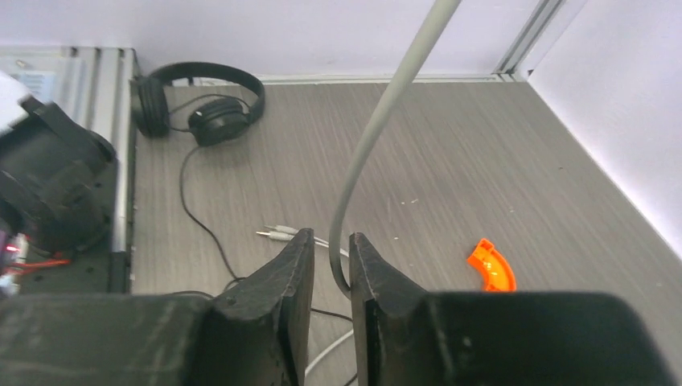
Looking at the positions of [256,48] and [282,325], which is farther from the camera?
[256,48]

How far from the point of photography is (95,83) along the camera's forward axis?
1.554 ft

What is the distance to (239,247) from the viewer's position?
37.7 cm

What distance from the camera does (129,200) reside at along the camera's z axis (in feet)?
1.254

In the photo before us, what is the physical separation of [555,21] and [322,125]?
51.4 centimetres

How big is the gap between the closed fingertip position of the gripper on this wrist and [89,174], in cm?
22.8

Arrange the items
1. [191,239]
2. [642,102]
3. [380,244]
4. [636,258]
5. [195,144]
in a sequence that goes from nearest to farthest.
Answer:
[191,239] → [380,244] → [195,144] → [636,258] → [642,102]

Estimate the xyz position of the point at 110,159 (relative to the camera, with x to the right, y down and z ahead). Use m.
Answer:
(-0.192, -0.032, 0.292)

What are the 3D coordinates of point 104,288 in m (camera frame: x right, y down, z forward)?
(-0.214, 0.084, 0.317)

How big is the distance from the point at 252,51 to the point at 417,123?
29.9 cm

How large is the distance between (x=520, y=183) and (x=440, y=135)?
0.462 ft

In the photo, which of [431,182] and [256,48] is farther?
[256,48]

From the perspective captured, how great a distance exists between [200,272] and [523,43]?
74.5cm

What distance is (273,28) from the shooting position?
560mm

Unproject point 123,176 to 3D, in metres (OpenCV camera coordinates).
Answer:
(-0.243, -0.024, 0.394)

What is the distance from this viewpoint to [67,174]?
253 mm

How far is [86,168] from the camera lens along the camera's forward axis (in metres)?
0.265

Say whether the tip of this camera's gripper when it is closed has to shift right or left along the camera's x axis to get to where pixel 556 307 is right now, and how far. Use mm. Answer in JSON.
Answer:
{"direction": "right", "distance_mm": 25}

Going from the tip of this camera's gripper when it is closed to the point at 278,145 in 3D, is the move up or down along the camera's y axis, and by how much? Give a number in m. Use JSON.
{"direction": "up", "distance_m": 0.088}

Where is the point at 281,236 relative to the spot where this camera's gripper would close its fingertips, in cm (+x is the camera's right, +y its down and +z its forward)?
(-5.8, 2.5, 24.1)

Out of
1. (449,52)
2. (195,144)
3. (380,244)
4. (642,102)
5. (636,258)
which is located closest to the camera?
(380,244)

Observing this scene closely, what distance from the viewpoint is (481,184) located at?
1.663 feet

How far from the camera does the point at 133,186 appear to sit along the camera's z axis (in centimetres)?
39.7

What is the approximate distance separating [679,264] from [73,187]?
28.88 inches

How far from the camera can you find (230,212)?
39.9 centimetres

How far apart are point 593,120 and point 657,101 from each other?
0.094 metres

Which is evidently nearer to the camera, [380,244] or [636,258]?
[380,244]
